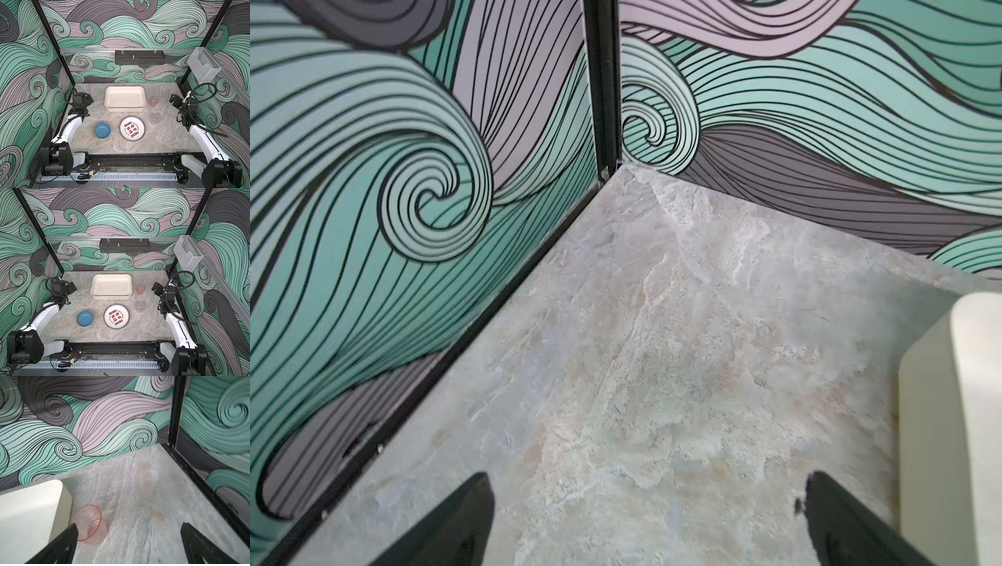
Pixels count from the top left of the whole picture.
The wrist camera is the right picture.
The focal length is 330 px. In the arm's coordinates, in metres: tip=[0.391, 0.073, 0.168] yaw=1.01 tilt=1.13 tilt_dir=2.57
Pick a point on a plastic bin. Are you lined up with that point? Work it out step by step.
Plastic bin: at (994, 427)
Spot straight below the gripper: (635, 537)
Error right in the image ≈ 0.289 m
Error up in the image ≈ 0.067 m
Image right, in the arm's axes = (cos(yaw), sin(yaw)) = (cos(1.01), sin(1.01)) = (0.532, 0.847)
Image up, in the arm's axes = (-sin(yaw), cos(yaw)) = (-0.847, 0.532)
Move = error right · image right + error up · image up = 0.289 · (0.532, 0.847) + 0.067 · (-0.847, 0.532) = (0.097, 0.280) m
Goal = tip + move = (0.391, 0.073) + (0.097, 0.280) = (0.488, 0.353) m
Distance to move = √(0.097² + 0.280²) = 0.296 m
Lined up (within 0.02 m)? 0.296 ≥ 0.02, so no
